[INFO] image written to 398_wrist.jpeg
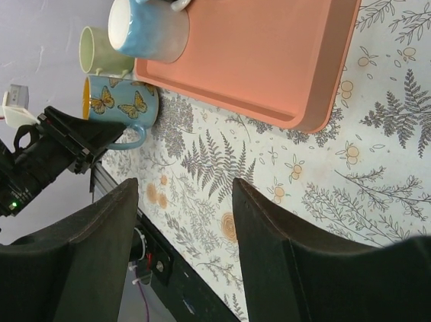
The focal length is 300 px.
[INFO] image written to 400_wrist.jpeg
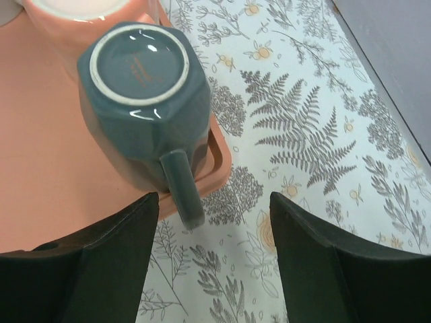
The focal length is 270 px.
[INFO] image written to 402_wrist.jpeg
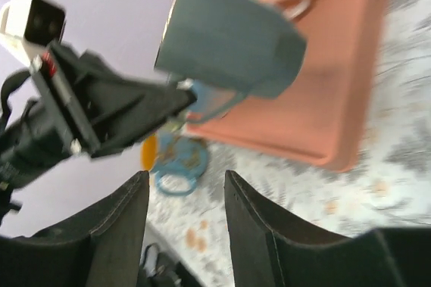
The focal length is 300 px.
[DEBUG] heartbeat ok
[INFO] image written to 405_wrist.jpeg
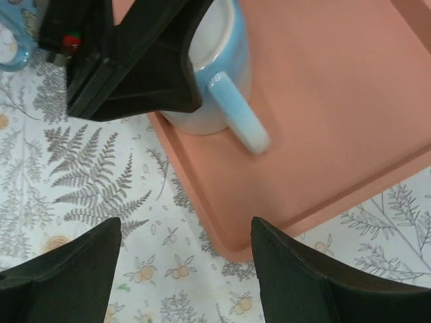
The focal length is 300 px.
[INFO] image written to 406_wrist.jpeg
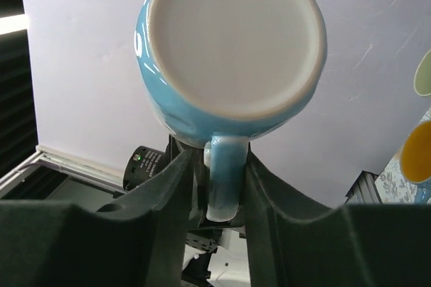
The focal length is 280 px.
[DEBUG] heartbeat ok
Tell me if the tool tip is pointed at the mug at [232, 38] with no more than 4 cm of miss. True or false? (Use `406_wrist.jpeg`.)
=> False.
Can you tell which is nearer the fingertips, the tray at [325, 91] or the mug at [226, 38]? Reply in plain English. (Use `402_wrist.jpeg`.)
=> Out of the tray at [325, 91] and the mug at [226, 38], the TCP is closer to the mug.
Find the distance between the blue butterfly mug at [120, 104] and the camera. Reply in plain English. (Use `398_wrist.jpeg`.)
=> From the lens, the blue butterfly mug at [120, 104] is about 47.2 cm away.
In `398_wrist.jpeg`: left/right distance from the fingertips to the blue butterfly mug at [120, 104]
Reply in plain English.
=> The left/right gap between the gripper fingers and the blue butterfly mug at [120, 104] measures 10.5 cm left.
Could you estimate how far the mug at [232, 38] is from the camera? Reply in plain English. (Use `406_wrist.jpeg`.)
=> The mug at [232, 38] has a depth from the camera of 10.9 cm.
